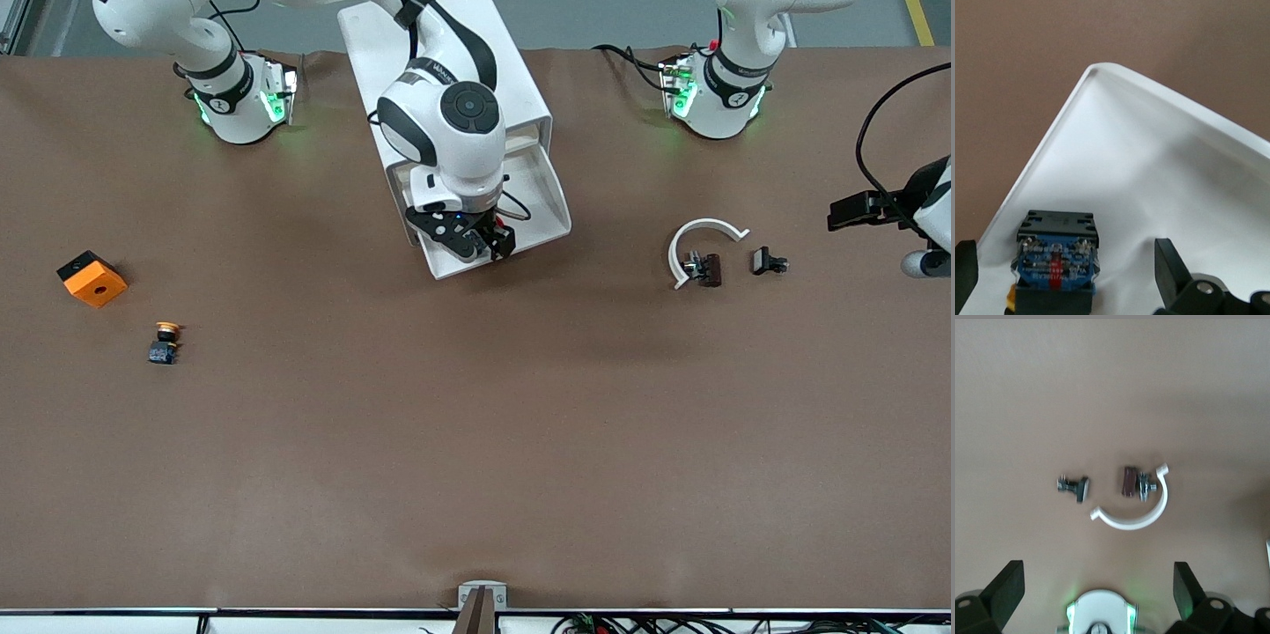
depth of the button located at [1057, 271] 5.0 in.
